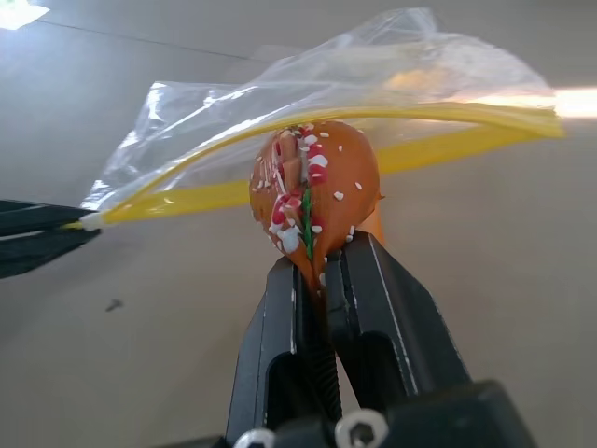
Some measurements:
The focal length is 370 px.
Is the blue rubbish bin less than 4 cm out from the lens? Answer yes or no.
I can't find the blue rubbish bin in this picture.
Verify: the orange snack has smaller depth from the camera than the point at column 171, row 61. Answer yes or no.
yes
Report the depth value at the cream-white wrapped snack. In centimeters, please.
I can't spot any cream-white wrapped snack.
